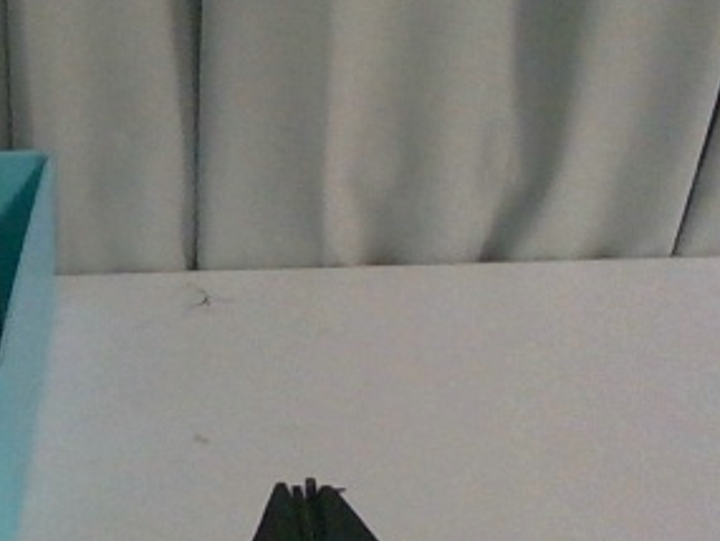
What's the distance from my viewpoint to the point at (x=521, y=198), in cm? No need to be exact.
Depth: 70 cm.
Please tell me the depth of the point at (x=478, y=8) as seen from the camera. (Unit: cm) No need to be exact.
62 cm, roughly.
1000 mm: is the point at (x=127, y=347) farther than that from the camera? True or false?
False.
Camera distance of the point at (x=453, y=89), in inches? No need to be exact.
About 25 in.
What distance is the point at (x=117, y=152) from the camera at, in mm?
It's roughly 625 mm from the lens.
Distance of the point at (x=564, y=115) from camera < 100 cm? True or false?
True.
